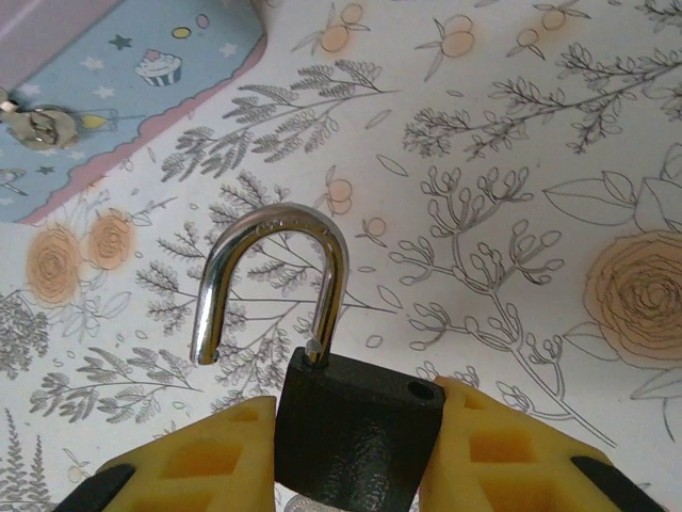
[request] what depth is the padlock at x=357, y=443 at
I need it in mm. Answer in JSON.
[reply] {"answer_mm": 79}
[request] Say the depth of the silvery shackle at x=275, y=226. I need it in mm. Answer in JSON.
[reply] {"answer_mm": 75}
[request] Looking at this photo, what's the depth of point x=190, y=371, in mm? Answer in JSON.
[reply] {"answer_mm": 180}
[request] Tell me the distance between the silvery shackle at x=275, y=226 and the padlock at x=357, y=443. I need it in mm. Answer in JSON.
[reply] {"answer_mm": 44}
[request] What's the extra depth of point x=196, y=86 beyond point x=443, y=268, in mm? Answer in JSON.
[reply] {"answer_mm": 29}
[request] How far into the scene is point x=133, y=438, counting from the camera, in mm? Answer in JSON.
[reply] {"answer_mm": 190}
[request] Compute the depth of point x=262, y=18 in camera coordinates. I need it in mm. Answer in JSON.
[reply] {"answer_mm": 175}
